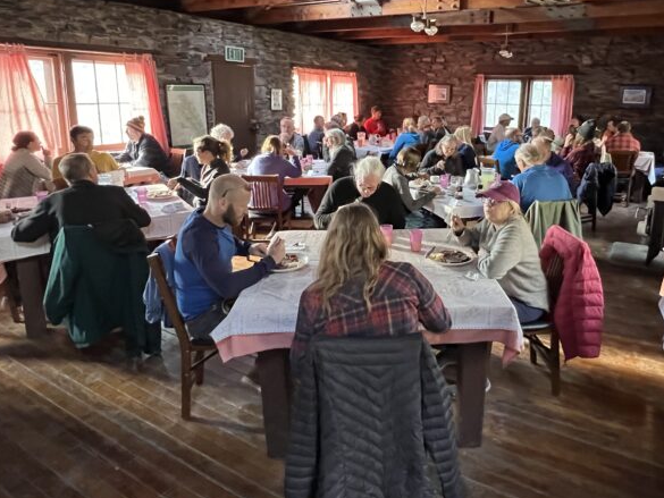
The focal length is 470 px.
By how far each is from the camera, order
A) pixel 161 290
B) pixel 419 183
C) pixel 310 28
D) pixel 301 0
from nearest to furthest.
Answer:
pixel 161 290 < pixel 419 183 < pixel 301 0 < pixel 310 28

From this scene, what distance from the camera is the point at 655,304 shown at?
11.6 feet

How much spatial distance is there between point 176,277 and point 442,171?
10.7 feet

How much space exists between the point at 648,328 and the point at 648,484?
1.58 m

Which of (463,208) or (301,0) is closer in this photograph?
(463,208)

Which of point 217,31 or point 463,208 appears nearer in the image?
point 463,208

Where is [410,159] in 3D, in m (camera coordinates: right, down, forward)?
(0.69, -0.79, 3.92)

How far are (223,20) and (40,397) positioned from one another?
5.99 m

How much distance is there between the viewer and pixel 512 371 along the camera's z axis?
280 centimetres

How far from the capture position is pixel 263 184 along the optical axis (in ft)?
15.0

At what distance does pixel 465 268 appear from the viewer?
7.55 ft

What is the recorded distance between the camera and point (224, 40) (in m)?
7.18

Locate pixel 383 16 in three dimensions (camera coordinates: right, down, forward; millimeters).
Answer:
(847, -3793, 7170)

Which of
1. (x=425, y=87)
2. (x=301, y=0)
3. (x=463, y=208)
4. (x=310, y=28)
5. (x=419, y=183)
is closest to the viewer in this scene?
(x=463, y=208)

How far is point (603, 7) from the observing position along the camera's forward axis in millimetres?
5536

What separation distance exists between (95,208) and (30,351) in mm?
1119

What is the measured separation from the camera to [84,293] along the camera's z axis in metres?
2.93

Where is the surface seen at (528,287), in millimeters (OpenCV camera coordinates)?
(996, 183, 2305)

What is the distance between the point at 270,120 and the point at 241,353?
268 inches

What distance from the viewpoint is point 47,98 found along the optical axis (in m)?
5.55

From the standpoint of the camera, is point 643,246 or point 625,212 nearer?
point 643,246

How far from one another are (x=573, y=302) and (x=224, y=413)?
1876 mm

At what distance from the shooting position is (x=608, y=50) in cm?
788
